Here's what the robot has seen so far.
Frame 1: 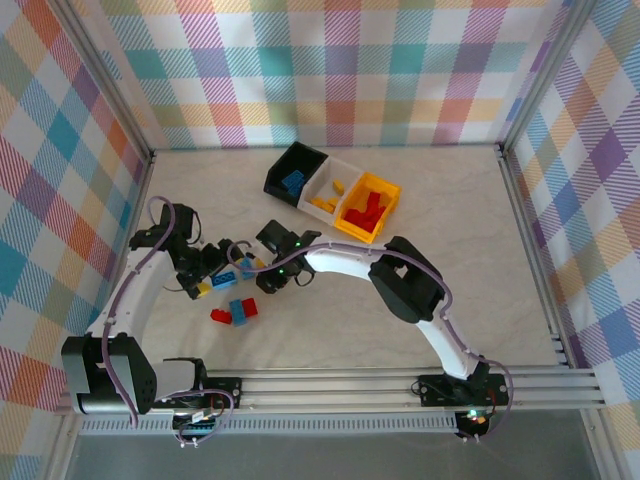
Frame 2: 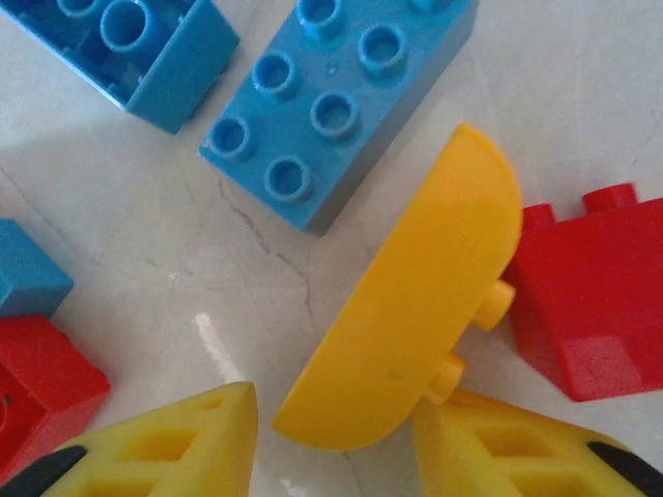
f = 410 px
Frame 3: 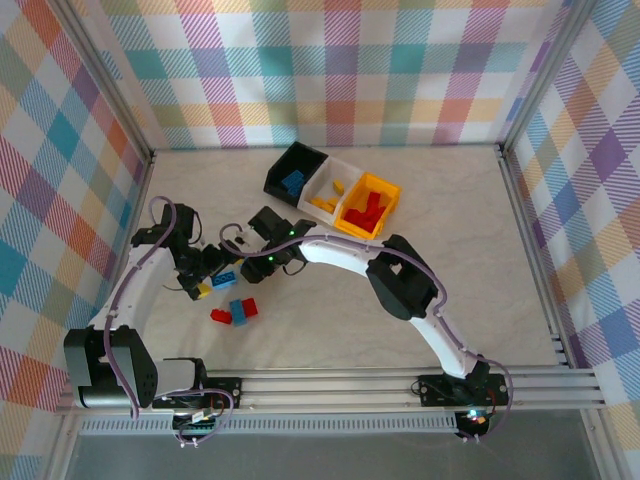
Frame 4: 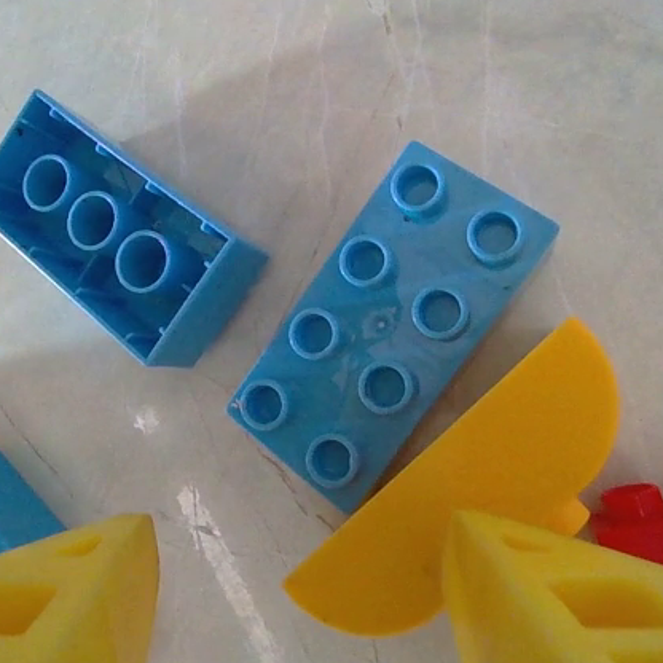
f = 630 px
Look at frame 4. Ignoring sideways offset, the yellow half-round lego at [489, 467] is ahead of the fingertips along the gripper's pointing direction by 0.6 cm.
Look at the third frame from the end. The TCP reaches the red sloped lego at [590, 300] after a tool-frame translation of 4.2 cm right, 3.5 cm up and 1.1 cm back.
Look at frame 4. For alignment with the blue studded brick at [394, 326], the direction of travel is right.
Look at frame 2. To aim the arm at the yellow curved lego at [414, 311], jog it 1.3 cm right and 3.3 cm up.
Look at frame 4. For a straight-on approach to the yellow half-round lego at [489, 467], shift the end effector 2.9 cm right and 0.9 cm up.
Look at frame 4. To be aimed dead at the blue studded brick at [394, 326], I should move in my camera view up.
